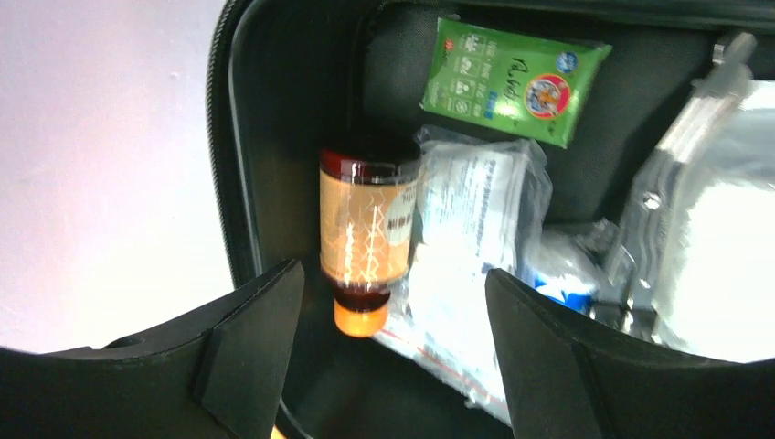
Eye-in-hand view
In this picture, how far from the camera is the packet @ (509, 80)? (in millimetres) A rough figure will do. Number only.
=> 137
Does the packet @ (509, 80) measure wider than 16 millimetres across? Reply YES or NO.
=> YES
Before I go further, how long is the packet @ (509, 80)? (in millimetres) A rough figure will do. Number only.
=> 55
